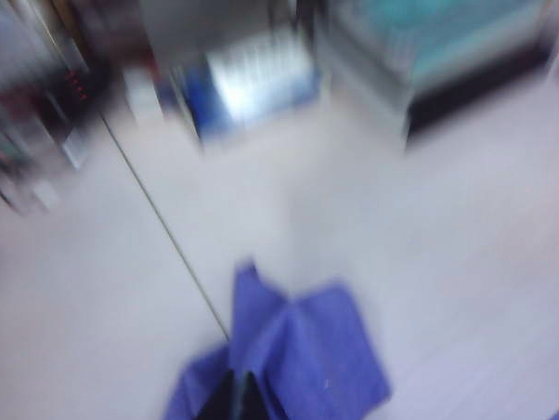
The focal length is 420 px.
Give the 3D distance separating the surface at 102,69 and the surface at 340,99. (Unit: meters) Roughly 0.34 m.
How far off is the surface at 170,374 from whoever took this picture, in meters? I'd say 0.42 m.
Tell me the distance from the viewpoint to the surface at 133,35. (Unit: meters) The camera is 0.59 m from the surface at 133,35.
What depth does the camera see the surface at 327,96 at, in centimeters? The camera is 63 cm from the surface at 327,96.
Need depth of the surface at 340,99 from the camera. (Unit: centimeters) 64 cm or so.
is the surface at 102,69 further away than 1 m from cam no
